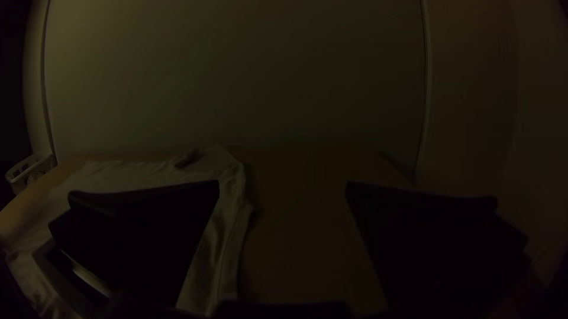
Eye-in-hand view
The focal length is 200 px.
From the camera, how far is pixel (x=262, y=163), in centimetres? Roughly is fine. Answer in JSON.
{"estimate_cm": 47}
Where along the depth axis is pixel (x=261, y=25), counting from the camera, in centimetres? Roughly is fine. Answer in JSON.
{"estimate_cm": 51}
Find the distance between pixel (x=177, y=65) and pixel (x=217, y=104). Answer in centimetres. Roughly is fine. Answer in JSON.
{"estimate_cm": 18}
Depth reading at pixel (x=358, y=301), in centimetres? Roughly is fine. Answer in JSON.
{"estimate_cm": 14}
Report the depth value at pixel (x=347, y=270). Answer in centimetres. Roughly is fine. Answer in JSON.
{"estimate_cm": 18}
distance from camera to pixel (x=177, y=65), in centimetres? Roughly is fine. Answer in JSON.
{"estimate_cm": 52}
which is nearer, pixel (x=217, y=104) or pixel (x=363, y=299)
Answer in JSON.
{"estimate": "pixel (x=363, y=299)"}
